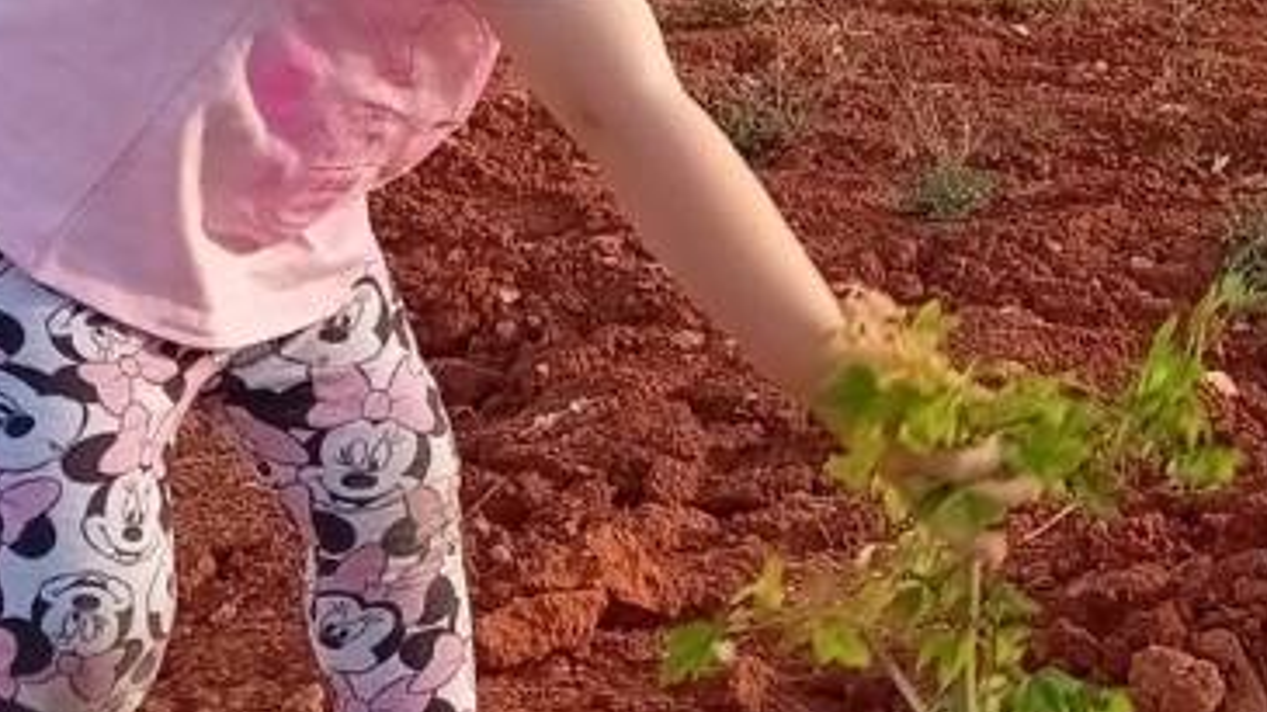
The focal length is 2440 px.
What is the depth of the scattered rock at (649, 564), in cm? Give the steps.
Edge pixels: (585, 571), (697, 572)
Physical span ≈ 12.9 cm
Span in pixels = √((697 - 585)² + (572 - 571)²) = 112 px
Depth = focal length × physical span / span in pixels = 2440 × 12.9 / 112 = 281.0 cm
